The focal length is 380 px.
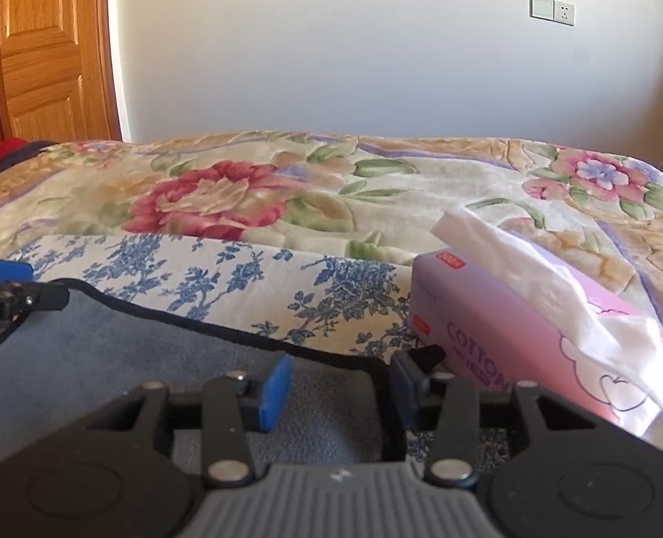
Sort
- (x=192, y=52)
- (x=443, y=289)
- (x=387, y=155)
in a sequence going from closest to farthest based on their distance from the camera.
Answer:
(x=443, y=289) → (x=387, y=155) → (x=192, y=52)

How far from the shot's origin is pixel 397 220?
0.418 m

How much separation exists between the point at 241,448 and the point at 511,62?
4.703 feet

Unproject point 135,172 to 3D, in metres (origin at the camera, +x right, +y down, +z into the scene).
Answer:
(-0.378, -0.185, 0.643)

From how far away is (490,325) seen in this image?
164mm

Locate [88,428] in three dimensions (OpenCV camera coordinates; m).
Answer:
(-0.052, 0.034, 0.063)

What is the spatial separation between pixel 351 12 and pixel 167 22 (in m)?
0.843

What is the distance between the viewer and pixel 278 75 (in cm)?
136.0

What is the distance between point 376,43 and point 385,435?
1378 mm

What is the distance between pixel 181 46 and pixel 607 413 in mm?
1808

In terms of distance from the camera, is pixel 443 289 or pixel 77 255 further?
pixel 77 255

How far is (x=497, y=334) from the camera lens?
16.0 cm

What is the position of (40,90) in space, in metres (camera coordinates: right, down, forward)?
(-1.218, -0.741, 1.095)

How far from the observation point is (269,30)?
1263 mm

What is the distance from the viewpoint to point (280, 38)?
1271 mm

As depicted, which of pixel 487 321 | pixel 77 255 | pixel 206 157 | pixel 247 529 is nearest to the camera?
pixel 247 529

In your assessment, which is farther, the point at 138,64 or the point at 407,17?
the point at 138,64

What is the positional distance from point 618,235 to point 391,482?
492mm

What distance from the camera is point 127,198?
1.761ft

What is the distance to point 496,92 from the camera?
116.3 cm

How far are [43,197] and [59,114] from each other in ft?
3.568

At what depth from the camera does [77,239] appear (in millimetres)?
379

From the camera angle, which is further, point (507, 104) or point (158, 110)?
point (158, 110)
